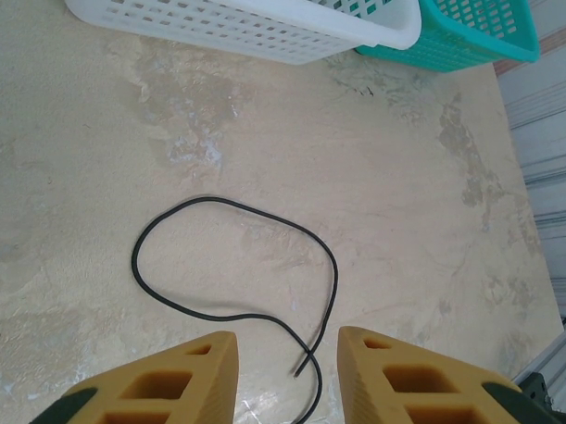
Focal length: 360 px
the point at (358,202) depth estimate (millimeters) ... 353
the table at (405,179) depth from viewpoint (millimeters) ... 406
viewer distance to the point at (146,210) (millimeters) ... 233
range to the point at (323,380) (millimeters) ... 288
distance camera to the point at (311,222) (millimeters) ... 313
